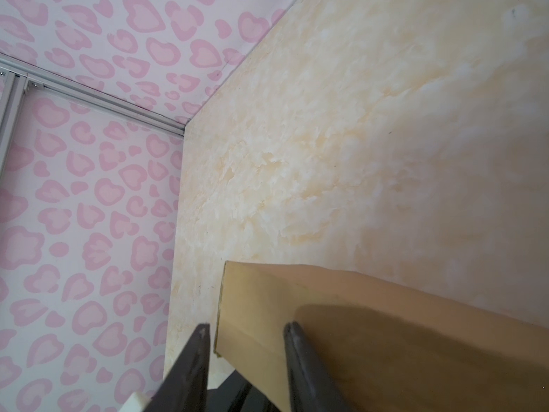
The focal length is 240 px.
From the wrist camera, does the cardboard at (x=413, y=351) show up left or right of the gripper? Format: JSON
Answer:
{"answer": "right"}
